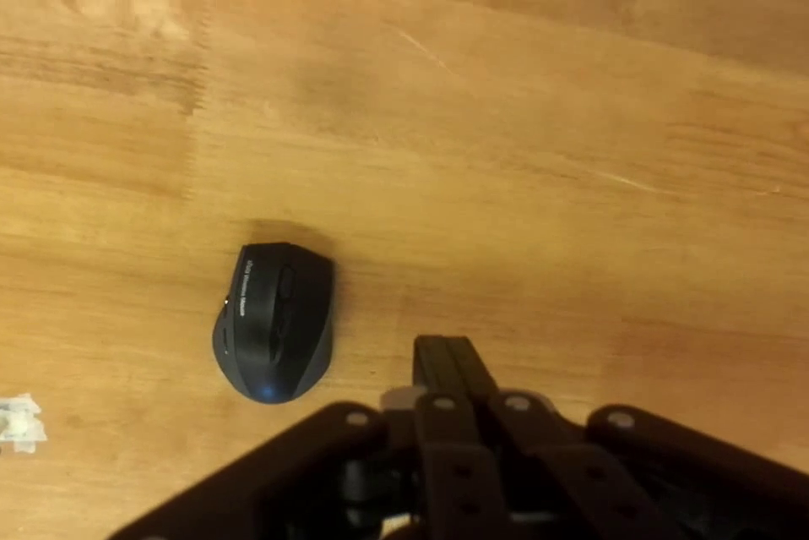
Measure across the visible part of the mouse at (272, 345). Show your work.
Physical size ≈ 9.3 cm
Endpoints: (270, 403), (276, 243)
Size in pixels = √((276 − 270)² + (403 − 243)²) = 160 px
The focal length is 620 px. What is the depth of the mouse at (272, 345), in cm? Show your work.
Depth = focal length × physical size ÷ size in pixels = 620 × 9.3 ÷ 160 = 36.0 cm
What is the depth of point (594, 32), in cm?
32.8
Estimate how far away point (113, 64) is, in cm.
31.2
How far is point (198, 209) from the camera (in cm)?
34.4
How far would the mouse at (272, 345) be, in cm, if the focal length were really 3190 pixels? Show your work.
Depth = focal length × physical size ÷ size in pixels = 3190 × 9.3 ÷ 160 = 185.4 cm
